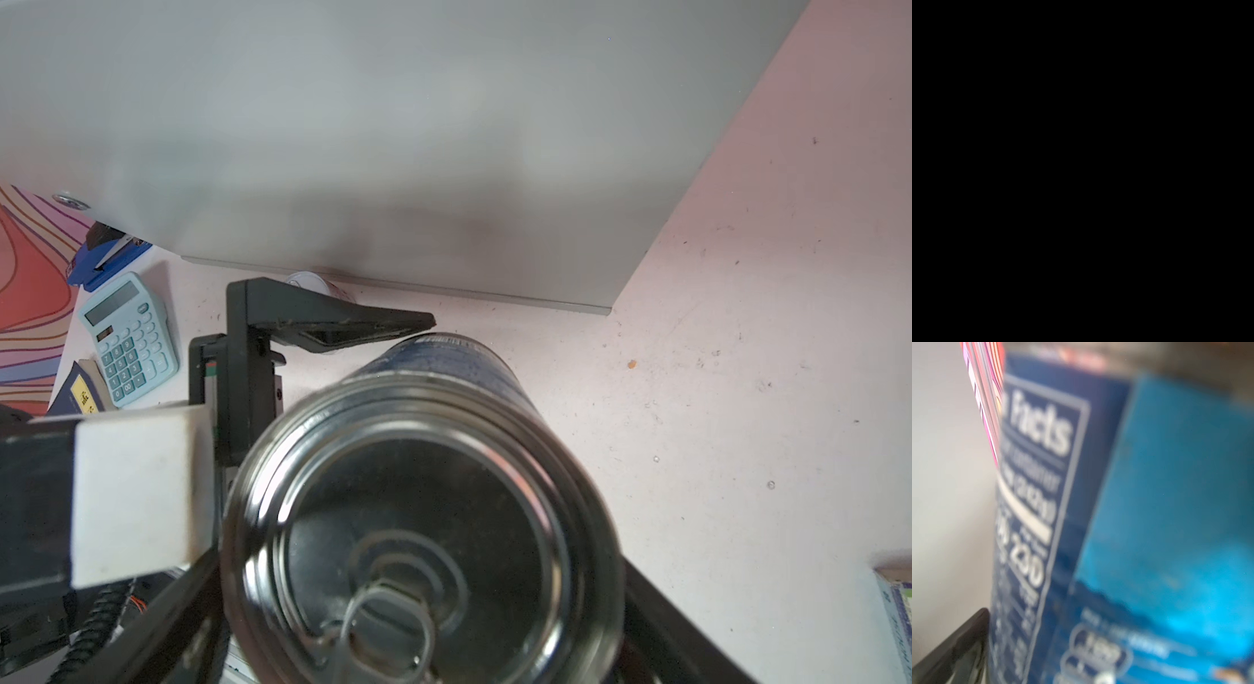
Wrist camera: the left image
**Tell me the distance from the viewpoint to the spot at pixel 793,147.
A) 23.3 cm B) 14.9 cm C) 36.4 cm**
C

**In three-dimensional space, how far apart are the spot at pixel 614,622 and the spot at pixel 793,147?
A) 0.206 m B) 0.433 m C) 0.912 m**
B

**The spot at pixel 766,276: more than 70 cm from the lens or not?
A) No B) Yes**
A

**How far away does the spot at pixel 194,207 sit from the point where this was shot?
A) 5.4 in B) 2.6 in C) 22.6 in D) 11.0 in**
D

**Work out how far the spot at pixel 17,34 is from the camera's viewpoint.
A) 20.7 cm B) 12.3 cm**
B

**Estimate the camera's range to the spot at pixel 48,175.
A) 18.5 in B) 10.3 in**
B

